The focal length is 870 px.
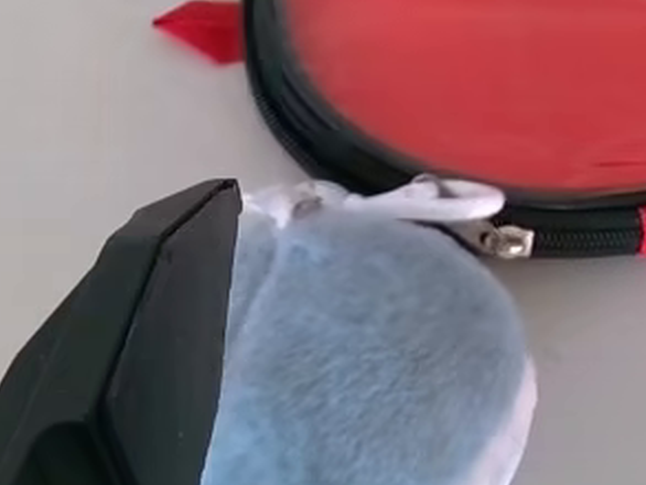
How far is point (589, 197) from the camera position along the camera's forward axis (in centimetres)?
24.2

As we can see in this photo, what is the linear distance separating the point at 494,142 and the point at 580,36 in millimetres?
53

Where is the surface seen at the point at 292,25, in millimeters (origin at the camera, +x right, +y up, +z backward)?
(-10, 71, -284)

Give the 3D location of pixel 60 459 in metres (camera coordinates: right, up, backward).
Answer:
(-0.023, -0.019, -0.082)

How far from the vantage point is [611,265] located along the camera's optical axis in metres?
0.248

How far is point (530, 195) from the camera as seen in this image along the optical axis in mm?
242

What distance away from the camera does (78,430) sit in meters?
0.082

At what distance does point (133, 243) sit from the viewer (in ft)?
0.340

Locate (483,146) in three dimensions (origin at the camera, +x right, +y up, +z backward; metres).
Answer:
(0.048, 0.029, -0.257)

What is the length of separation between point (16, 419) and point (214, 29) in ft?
0.774

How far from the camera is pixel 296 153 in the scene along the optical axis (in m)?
0.270

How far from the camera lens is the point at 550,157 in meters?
0.253

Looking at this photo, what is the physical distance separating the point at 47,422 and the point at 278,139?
200 millimetres

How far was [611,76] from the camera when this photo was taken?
0.266 m

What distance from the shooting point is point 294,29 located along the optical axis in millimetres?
283
